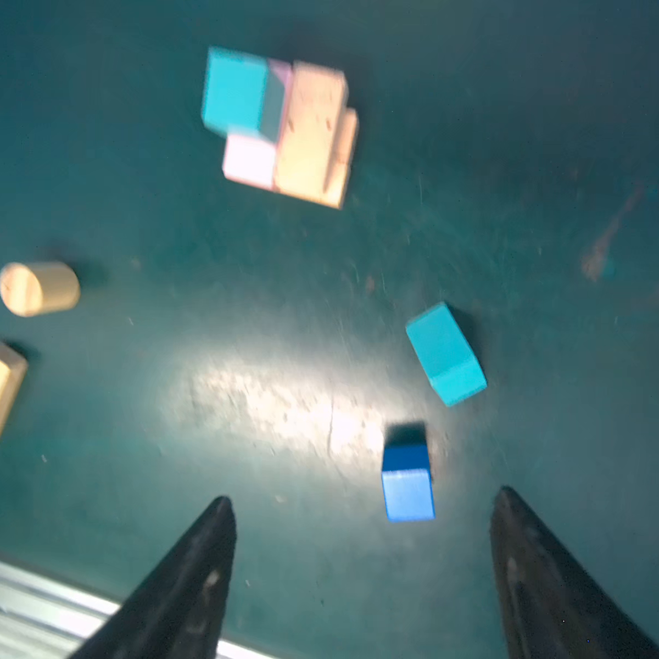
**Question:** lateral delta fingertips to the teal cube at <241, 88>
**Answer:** Left by 5.1 cm.

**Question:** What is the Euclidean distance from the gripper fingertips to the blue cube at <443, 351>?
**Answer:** About 14.1 cm.

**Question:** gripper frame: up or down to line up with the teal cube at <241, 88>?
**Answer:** Up.

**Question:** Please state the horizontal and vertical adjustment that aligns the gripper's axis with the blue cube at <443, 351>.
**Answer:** Right by 5.6 cm, down by 3.6 cm.

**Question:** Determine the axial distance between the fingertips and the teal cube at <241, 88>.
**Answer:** About 14.1 cm.

